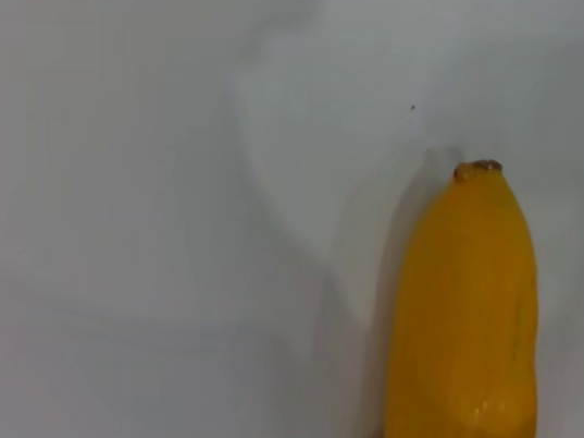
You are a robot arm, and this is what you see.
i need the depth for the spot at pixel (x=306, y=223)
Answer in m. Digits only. 0.205
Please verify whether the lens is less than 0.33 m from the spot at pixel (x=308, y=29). yes
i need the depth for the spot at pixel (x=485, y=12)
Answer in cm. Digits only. 22.0
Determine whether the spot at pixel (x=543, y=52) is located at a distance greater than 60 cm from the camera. no
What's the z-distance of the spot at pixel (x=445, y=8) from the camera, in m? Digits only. 0.215
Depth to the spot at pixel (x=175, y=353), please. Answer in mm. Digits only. 197
